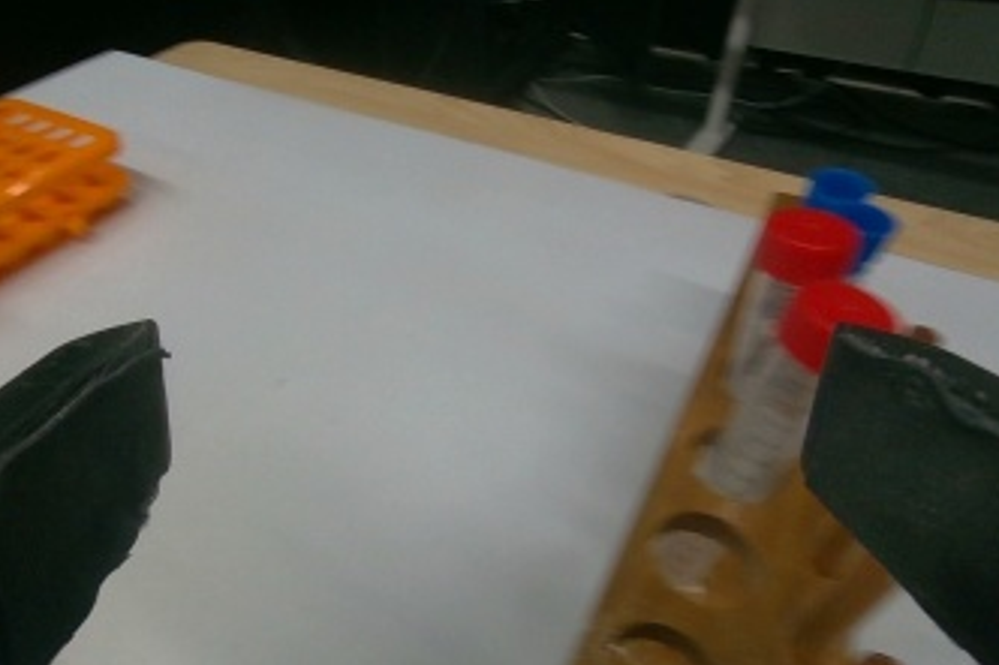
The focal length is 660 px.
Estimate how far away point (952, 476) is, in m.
0.065
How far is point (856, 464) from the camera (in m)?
0.076
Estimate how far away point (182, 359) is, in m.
0.319
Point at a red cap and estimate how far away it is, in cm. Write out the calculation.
Position in the image: (828, 302)
Opposite edges: (782, 344), (872, 296)
Size in the image = √((872 − 782)² + (344 − 296)²) = 102 px
True size ≈ 2.1 cm
Distance = focal length × true size / size in the image = 660 × 2.1 / 102 = 13.6 cm
